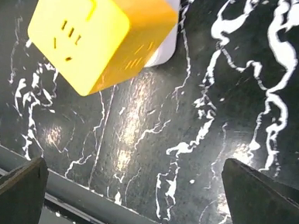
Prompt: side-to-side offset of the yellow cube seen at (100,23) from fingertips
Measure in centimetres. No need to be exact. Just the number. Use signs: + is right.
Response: -2

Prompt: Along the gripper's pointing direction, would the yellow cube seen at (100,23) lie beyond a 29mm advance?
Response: Yep

